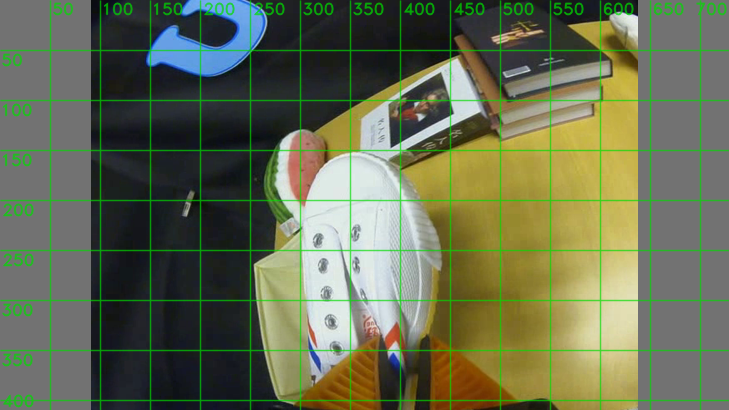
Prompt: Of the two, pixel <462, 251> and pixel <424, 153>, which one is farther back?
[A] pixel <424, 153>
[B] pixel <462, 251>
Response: [A] pixel <424, 153>

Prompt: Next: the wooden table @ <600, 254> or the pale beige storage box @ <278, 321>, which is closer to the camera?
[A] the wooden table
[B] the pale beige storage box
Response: [A] the wooden table

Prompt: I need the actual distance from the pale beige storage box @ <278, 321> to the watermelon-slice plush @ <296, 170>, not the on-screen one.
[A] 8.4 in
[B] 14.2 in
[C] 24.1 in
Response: [B] 14.2 in

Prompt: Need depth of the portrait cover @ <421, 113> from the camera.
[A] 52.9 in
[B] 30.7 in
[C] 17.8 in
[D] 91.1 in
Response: [C] 17.8 in

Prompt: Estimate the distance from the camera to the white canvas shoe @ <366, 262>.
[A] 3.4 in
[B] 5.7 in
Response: [B] 5.7 in

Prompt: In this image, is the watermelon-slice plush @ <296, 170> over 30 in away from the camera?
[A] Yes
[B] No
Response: [B] No

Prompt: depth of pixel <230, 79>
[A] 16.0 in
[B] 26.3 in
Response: [B] 26.3 in

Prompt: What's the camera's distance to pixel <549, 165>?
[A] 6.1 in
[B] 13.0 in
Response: [B] 13.0 in

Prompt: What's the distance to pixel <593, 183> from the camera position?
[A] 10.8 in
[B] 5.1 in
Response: [A] 10.8 in

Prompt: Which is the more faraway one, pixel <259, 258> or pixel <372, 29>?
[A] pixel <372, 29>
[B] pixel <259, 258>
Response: [B] pixel <259, 258>

